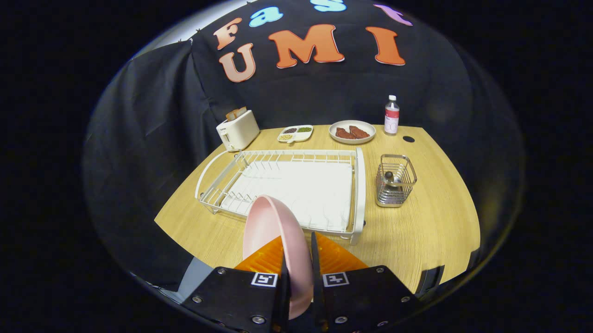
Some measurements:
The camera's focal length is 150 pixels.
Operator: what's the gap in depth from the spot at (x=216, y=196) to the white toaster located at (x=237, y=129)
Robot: approx. 181mm
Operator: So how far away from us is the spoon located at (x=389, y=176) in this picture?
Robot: approx. 296mm
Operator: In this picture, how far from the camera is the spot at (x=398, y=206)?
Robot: approx. 271mm
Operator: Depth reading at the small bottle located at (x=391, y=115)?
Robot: approx. 465mm
